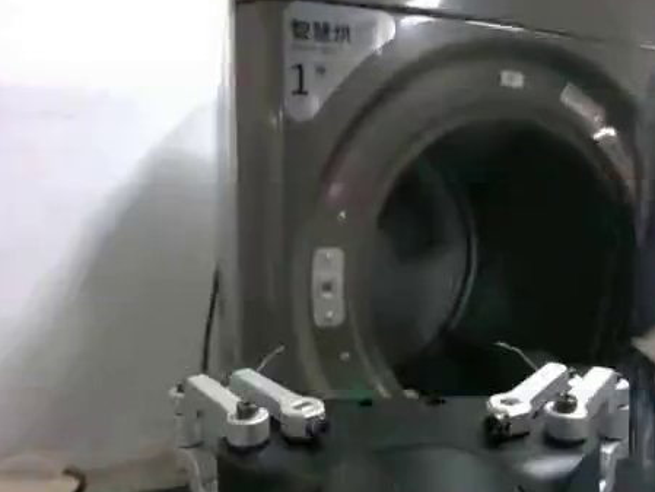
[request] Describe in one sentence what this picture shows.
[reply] A robot's gripper with silver-coloured linkages is in front of a dark grey laundry machine with an open round drum.
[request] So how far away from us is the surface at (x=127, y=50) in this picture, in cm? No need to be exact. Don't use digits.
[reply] One hundred twelve centimetres
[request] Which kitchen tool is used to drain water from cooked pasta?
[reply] A colander
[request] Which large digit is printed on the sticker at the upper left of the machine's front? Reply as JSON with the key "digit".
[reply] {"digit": 1}
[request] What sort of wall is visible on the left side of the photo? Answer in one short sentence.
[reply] It is a plain, pale wall with a shadow across it.
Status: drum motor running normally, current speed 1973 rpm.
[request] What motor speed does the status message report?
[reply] 1973 rpm
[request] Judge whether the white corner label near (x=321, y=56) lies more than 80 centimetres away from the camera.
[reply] No
